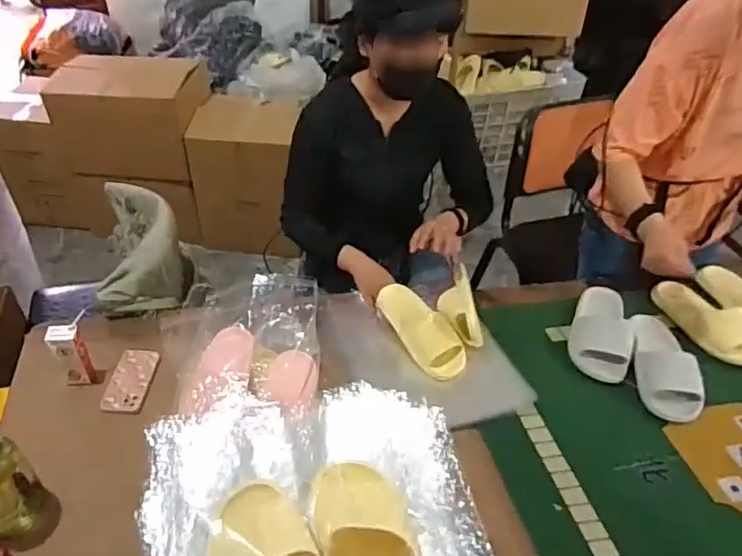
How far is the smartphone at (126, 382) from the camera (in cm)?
117.3
